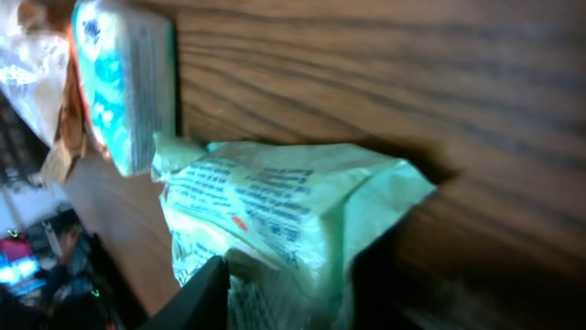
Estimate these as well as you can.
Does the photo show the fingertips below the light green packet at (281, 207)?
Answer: Yes.
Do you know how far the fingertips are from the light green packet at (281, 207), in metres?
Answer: 0.034 m away.
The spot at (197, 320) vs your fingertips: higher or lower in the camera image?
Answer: The spot at (197, 320) is lower in the camera image.
